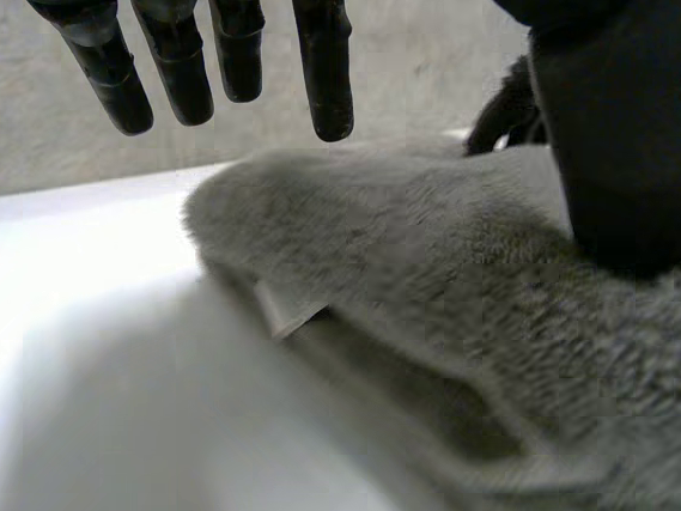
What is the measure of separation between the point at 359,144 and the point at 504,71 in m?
0.35

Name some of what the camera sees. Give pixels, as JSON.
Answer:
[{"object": "towel", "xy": [449, 304]}]

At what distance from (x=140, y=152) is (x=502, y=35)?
0.67 m

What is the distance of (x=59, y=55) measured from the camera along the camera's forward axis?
509 mm

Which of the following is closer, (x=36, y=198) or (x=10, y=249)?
(x=10, y=249)

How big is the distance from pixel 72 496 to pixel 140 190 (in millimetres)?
385

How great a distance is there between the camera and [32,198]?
1.619ft

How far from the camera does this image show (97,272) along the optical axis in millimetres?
291

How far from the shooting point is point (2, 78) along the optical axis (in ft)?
1.60

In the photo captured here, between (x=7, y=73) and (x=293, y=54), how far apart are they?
1.137 feet

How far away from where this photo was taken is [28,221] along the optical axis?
1.303ft

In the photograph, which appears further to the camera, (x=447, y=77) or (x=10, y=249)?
(x=447, y=77)

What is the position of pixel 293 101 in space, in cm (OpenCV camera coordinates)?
(-6.8, -22.4, 67.4)

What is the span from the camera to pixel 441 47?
78.8 centimetres

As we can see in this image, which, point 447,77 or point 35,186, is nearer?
point 35,186

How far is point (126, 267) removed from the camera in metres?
0.30

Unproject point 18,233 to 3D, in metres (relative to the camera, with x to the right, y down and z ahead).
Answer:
(-0.256, -0.017, 0.364)

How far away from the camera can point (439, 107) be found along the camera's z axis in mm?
824
